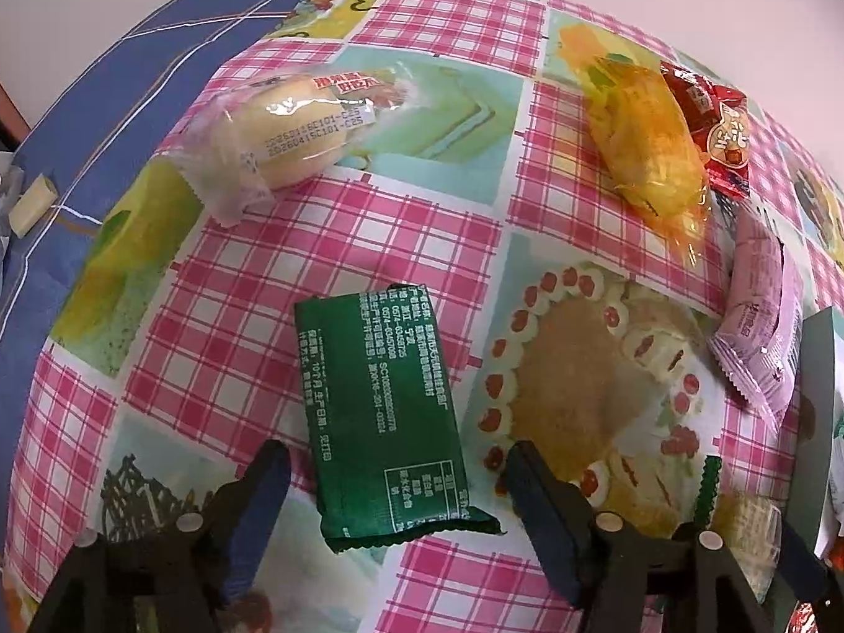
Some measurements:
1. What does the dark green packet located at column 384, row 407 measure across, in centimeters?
4.1
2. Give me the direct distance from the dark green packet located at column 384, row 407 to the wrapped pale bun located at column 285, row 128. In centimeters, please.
9.9
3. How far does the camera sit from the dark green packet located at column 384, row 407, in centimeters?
10.3
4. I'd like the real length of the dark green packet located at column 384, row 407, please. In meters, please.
0.071
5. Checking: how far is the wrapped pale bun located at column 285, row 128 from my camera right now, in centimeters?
11.3
